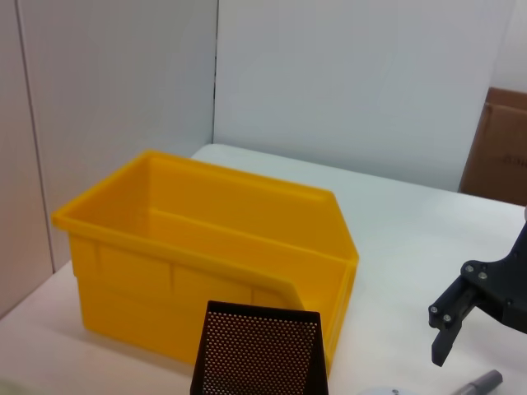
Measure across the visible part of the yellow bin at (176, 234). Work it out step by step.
True size ≈ 17.1 cm
Edges: (178, 359), (222, 167)
Apparent size = √((222 − 178)² + (359 − 167)²) = 197 px
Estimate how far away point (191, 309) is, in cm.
37.2
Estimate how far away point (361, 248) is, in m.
0.585
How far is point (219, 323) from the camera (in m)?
0.321
